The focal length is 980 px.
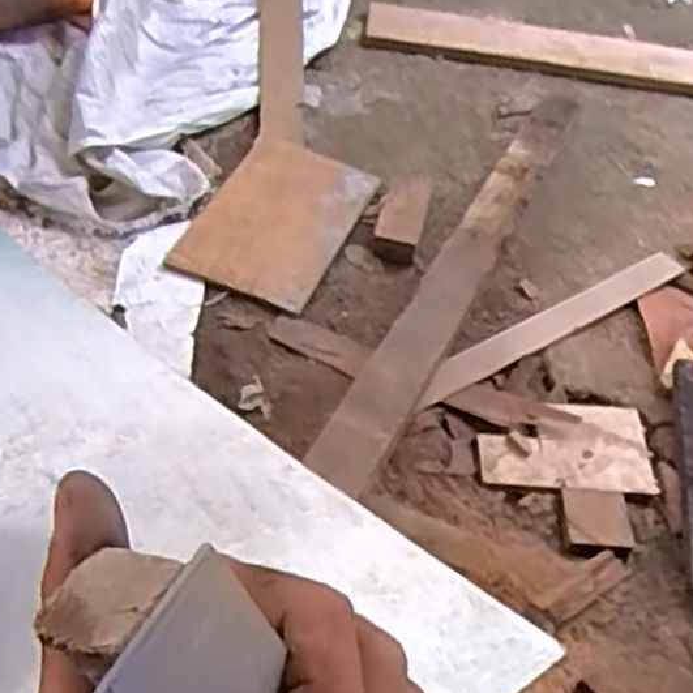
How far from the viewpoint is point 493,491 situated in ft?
3.323

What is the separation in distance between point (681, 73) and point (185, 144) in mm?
791

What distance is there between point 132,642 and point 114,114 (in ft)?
3.670

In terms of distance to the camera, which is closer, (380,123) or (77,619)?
(77,619)

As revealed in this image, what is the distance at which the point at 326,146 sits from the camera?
1307 mm

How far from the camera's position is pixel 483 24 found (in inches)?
63.01

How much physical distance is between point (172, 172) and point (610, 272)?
554mm

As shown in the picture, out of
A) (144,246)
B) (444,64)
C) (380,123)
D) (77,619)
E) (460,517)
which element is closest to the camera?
(77,619)

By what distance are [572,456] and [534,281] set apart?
253 millimetres

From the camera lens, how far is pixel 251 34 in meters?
1.445

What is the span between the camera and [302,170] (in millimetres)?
1263

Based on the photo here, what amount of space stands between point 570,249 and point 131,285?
0.548 m

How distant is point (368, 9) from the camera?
61.68 inches

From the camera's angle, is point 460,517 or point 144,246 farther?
point 144,246

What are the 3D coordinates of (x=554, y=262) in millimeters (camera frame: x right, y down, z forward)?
(254, -105, 1229)

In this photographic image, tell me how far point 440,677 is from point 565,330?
733mm

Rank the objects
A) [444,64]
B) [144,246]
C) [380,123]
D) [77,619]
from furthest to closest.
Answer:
1. [444,64]
2. [380,123]
3. [144,246]
4. [77,619]

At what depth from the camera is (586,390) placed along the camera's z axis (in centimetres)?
109.9

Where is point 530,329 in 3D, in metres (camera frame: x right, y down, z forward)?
(0.209, -0.021, 1.143)

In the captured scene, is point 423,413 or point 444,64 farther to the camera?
point 444,64

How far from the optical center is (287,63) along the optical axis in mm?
1410

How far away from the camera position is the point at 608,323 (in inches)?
45.71

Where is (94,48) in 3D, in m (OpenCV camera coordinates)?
(-0.314, -0.372, 1.174)
